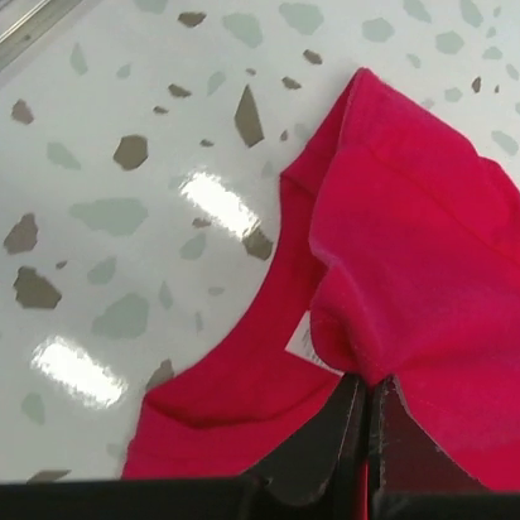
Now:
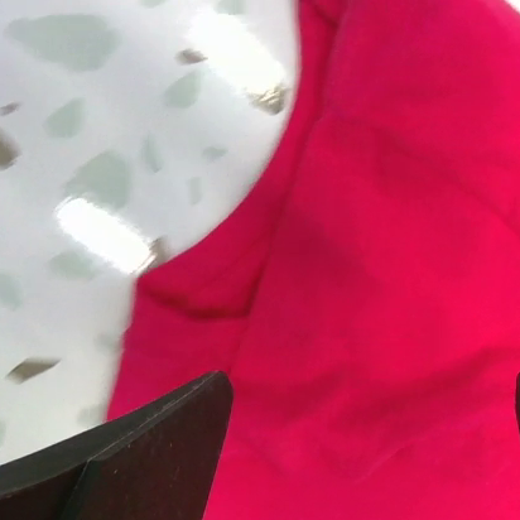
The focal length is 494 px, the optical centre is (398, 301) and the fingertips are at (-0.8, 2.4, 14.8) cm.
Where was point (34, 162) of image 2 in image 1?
[74, 303]
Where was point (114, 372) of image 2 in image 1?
[119, 477]
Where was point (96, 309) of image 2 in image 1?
[109, 422]
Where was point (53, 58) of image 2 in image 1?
[99, 228]
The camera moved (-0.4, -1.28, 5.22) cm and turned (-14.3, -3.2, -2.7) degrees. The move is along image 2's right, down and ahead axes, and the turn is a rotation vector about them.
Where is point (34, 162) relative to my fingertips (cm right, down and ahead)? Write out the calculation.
Match in image 1: (74, 303)
Lens distortion: small
Without the rotation = (74, 303) rotated by (14.3, 3.2, 2.7) degrees = (105, 164)
Disparity in x = 105 - 34 = 71 px
Pixels from centre = 105 - 398 = -293 px
Depth = (focal length * move right - pixels from centre * move ahead) / disparity = (494 * (-0.4) - (-293) * 5.22) / 71 = (-197.6 - (-1529.46)) / 71 = 1331.86 / 71 = 18.8 cm
Right of the camera ~ -14.1 cm
Down from the camera ~ -5.4 cm
From the fingertips = (right, down, depth) - fingertips = (-14.1, -5.4, 18.8) - (-0.8, 2.4, 14.8) = (-13.3, -7.8, 4.0) cm
Is that point where the fingertips would close? no
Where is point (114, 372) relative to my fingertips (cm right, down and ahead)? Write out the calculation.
Match in image 1: (119, 477)
Lens distortion: small
Without the rotation = (119, 477) rotated by (14.3, 3.2, 2.7) degrees = (163, 333)
Disparity in x = 163 - 114 = 49 px
Pixels from centre = 163 - 398 = -235 px
Depth = (focal length * move right - pixels from centre * move ahead) / disparity = (494 * (-0.4) - (-235) * 5.22) / 49 = (-197.6 - (-1226.7)) / 49 = 1029.1 / 49 = 21.0 cm
Right of the camera ~ -12.2 cm
Down from the camera ~ 3.1 cm
From the fingertips = (right, down, depth) - fingertips = (-12.2, 3.1, 21.0) - (-0.8, 2.4, 14.8) = (-11.4, 0.7, 6.2) cm
Is that point where the fingertips would close? no
